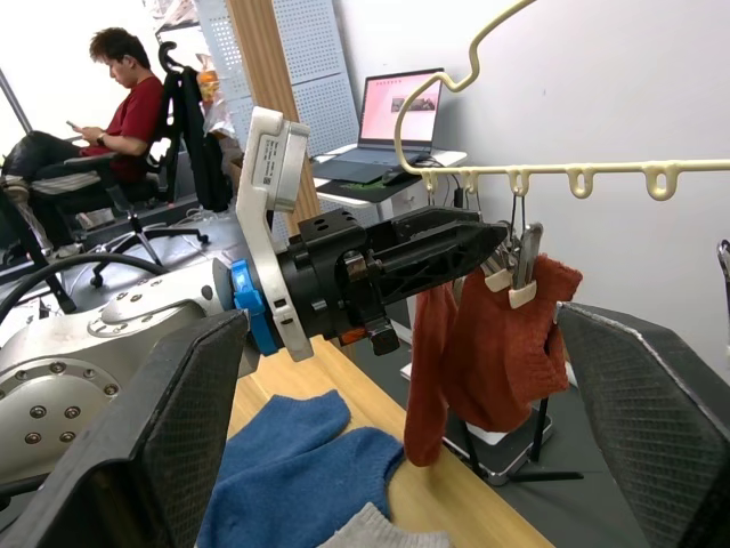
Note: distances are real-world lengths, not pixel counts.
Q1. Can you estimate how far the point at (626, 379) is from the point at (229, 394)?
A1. 7.7 centimetres

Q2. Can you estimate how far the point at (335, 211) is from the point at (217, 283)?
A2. 7.3 centimetres

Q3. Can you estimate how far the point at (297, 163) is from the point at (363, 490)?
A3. 28.5 centimetres

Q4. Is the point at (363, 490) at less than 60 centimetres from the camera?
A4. yes

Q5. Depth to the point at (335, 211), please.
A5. 24.5 centimetres

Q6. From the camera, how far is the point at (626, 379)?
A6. 7.9 centimetres

